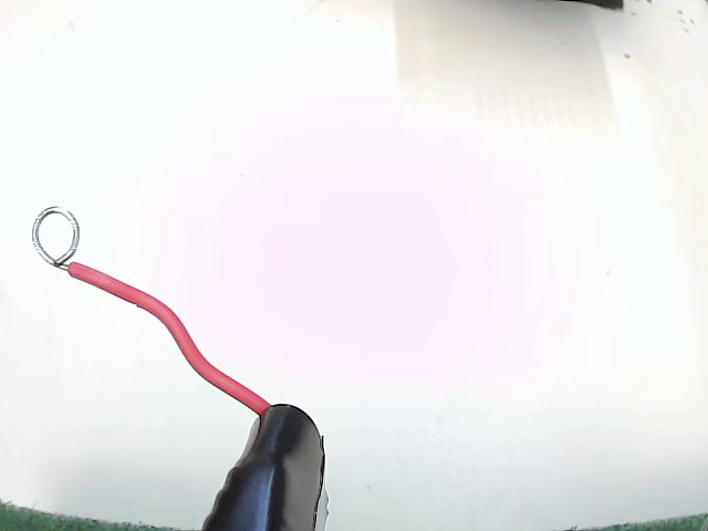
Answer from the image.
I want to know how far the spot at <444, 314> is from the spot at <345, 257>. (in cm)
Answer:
Around 3.8 cm.
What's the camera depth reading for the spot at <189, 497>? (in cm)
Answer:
Around 21.6 cm.
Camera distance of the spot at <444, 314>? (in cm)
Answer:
About 24.8 cm.
